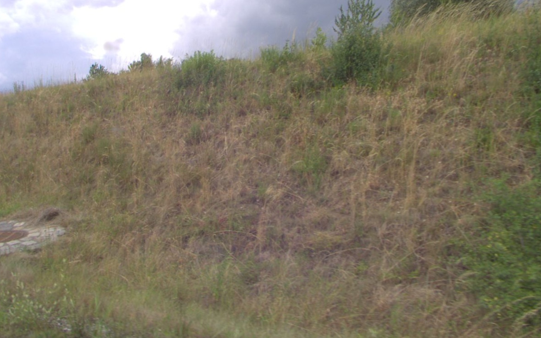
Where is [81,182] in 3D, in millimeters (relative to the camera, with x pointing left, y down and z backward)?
(3838, 261, -8777)

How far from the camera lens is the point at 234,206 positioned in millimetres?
7084

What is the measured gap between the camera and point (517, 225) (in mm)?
5261

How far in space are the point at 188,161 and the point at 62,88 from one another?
8069 mm

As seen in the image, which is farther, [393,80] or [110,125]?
[110,125]

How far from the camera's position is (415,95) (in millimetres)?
8174

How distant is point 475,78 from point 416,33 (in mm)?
2876

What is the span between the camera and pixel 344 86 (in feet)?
29.9

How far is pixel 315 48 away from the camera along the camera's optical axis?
1204 cm

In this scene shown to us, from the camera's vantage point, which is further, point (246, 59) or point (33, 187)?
point (246, 59)

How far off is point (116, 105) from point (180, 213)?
223 inches

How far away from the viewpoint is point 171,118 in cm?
1023

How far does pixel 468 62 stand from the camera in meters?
8.35

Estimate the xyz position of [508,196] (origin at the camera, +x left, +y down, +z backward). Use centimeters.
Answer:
(-250, 27, -511)

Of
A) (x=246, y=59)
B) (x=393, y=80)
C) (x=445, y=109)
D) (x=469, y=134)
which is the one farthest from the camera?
(x=246, y=59)

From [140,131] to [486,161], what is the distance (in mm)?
6916

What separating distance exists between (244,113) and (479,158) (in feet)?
15.0

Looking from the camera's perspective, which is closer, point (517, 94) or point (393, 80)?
point (517, 94)

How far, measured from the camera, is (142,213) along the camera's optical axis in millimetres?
7513

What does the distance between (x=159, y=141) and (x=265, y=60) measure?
338 cm

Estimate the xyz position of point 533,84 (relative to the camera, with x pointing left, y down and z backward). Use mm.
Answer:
(-4045, -1272, -7392)

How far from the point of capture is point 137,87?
40.0 feet

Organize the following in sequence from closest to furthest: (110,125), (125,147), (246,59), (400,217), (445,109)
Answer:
1. (400,217)
2. (445,109)
3. (125,147)
4. (110,125)
5. (246,59)
